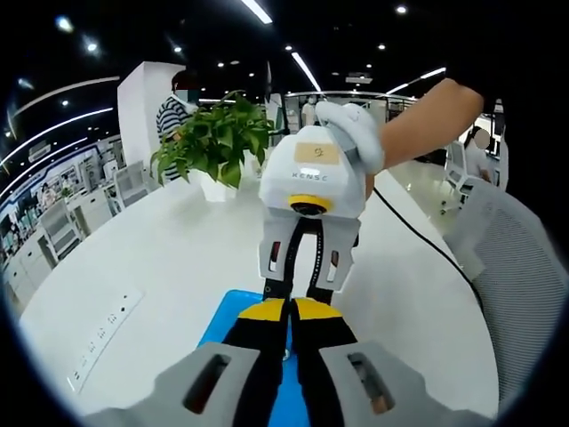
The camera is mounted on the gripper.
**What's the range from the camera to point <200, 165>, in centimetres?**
Point <200, 165> sits about 43.4 cm away.

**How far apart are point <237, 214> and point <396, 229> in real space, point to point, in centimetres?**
I'd say 40.3 cm.

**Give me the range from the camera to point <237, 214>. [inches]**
Around 19.7 in.

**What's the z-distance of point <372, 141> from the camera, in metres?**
The depth is 0.100 m.

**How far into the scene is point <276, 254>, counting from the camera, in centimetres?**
Roughly 16.3 cm.

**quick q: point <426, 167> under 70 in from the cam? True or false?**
False

